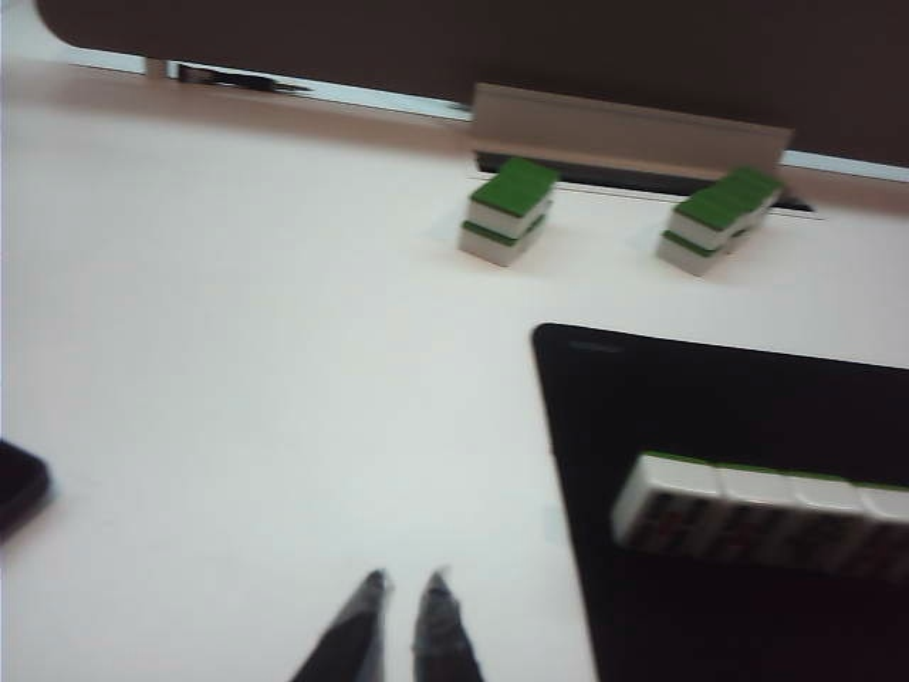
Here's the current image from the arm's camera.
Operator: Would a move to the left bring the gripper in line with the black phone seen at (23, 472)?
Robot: yes
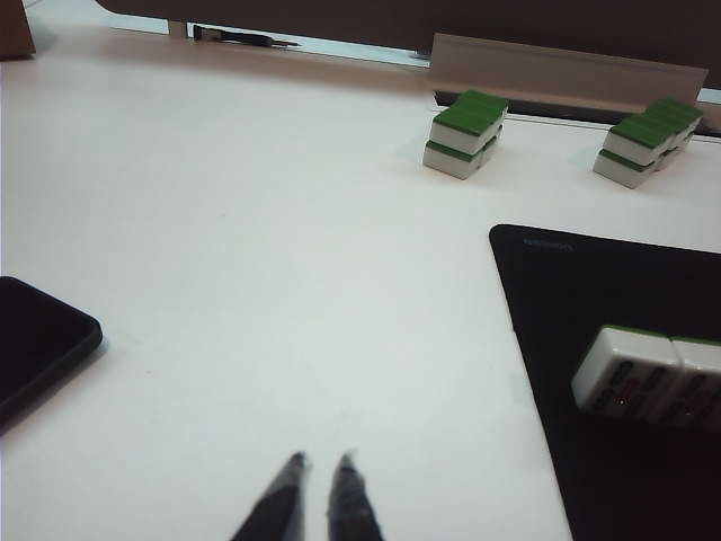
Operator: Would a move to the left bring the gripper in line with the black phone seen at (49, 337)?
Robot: yes
